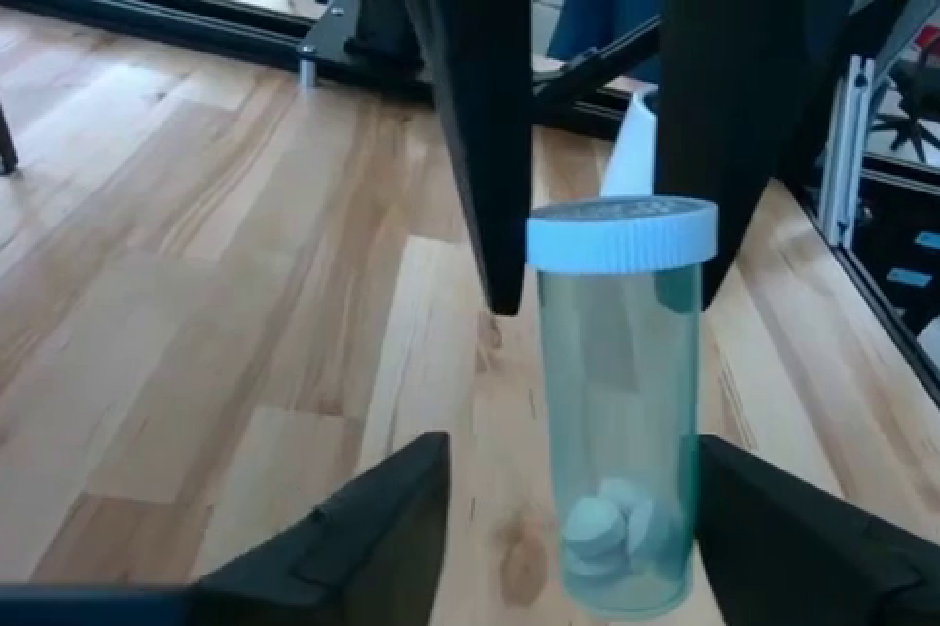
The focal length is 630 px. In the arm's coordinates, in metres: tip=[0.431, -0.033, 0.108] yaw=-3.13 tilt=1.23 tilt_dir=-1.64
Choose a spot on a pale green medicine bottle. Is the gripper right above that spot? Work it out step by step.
Pale green medicine bottle: pixel (619, 448)
Going straight down, the gripper lands at: (580, 464)
Gap right in the picture: about -0.001 m
Gap up in the picture: about -0.014 m, ignoring height (the point only appears above the landing spot because of the viewpoint)
Picture right, in the arm's axes = (cos(yaw), sin(yaw)) = (cos(-3.13), sin(-3.13)) = (-1.000, -0.012)
Picture up, in the arm's axes = (-sin(yaw), cos(yaw)) = (0.012, -1.000)
Move = gap right * picture right + gap up * picture up = -0.001 * (-1.000, -0.012) + (-0.014) * (0.012, -1.000) = (0.001, 0.014) m
New position = tip + move = (0.431, -0.033) + (0.001, 0.014) = (0.432, -0.019) m
Distance to move = sqrt(0.001^2 + 0.014^2) = 0.014 m
Lined up (within 0.02 m)? 0.014 < 0.02, so yes
